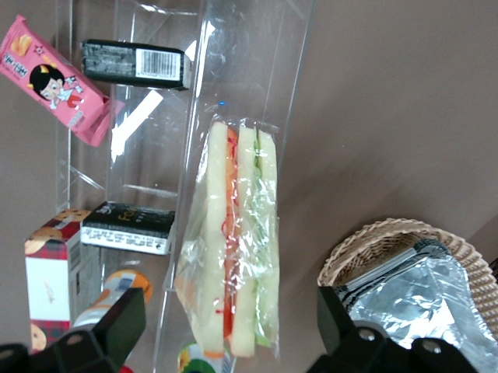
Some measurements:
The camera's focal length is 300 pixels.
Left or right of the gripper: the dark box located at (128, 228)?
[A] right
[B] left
[B] left
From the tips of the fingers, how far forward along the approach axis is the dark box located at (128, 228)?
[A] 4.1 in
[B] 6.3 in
[A] 4.1 in
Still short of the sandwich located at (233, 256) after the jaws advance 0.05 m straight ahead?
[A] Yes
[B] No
[B] No
